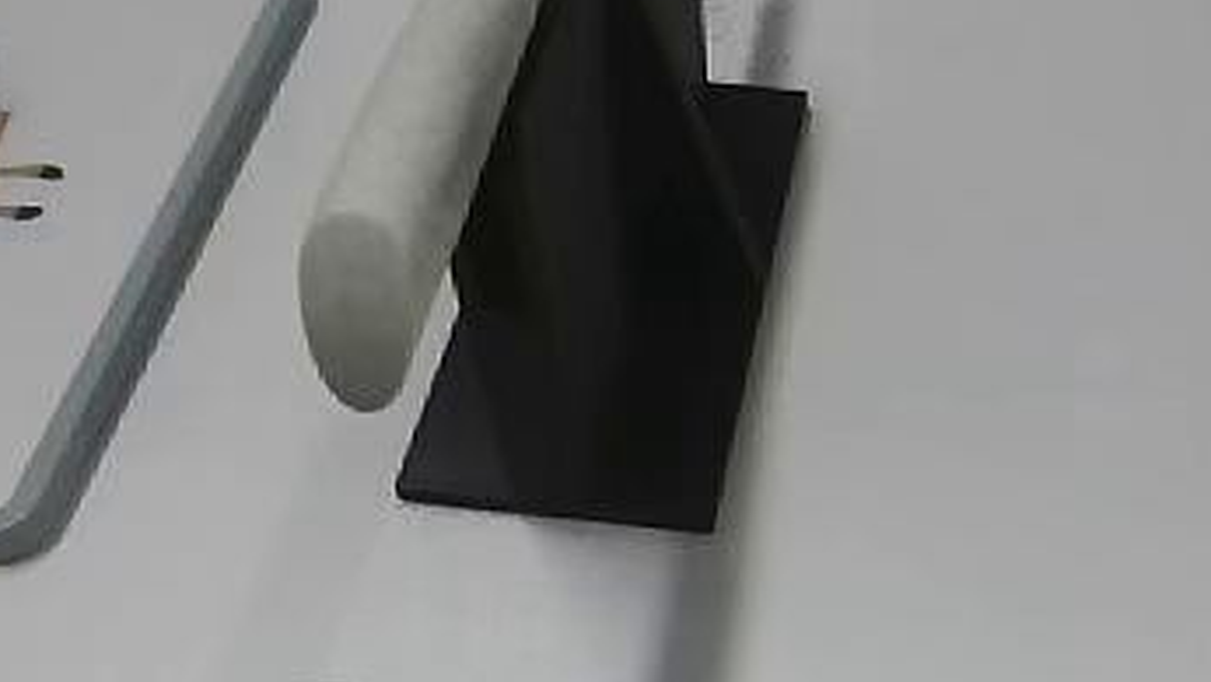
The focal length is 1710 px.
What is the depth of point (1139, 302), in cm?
45.4
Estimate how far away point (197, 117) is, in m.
0.49
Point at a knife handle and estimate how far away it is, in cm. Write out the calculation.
Pixel: (404, 183)
Opposite edges: (365, 101), (489, 149)
Size in the image = √((489 − 365)² + (149 − 101)²) = 133 px
Actual size ≈ 2.2 cm
Distance from the camera = focal length × actual size / size in the image = 1710 × 2.2 / 133 = 28.3 cm
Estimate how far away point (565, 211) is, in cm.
35.8
